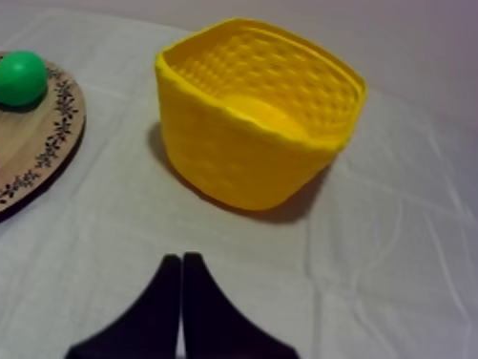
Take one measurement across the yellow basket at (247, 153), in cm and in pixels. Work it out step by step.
Physical span ≈ 16.0 cm
Edge pixels: (155, 67), (334, 156)
Span in the image = √((334 − 155)² + (156 − 67)²) = 200 px
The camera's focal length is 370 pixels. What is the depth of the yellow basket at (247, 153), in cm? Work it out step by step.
Depth = focal length × physical span ÷ span in the image = 370 × 16.0 ÷ 200 = 29.6 cm
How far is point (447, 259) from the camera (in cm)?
34.9
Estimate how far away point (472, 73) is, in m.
0.528
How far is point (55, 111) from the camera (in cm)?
37.3
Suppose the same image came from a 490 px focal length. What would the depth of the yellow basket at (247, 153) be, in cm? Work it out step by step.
Depth = focal length × physical span ÷ span in the image = 490 × 16.0 ÷ 200 = 39.2 cm
